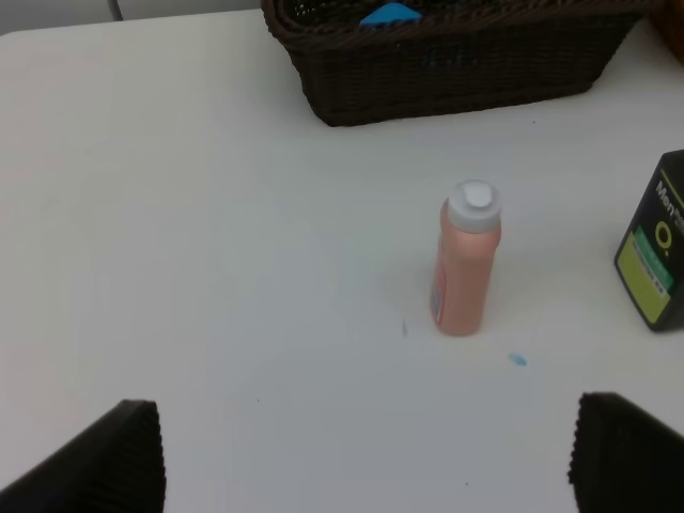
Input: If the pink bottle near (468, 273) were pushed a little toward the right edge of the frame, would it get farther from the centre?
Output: Yes.
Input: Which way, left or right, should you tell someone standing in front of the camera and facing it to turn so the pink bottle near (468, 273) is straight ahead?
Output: Left.
